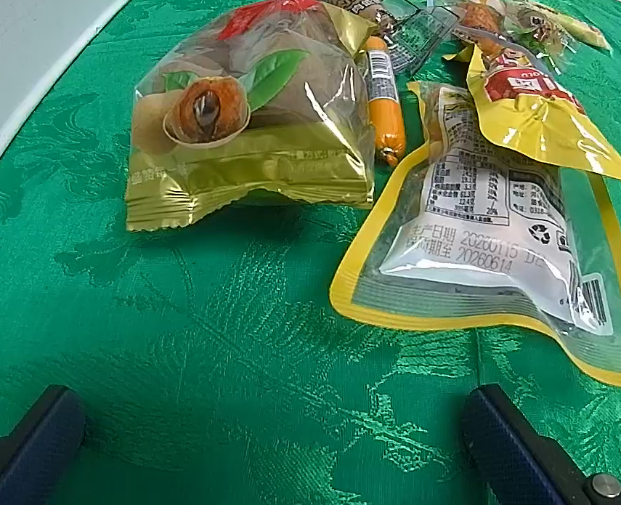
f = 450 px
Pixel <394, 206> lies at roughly 136mm from the camera.
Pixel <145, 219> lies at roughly 131mm from the camera.
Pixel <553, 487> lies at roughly 67mm from the camera.
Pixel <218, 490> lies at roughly 99mm from the camera.
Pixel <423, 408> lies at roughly 116mm from the camera.
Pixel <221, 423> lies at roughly 110mm from the camera.
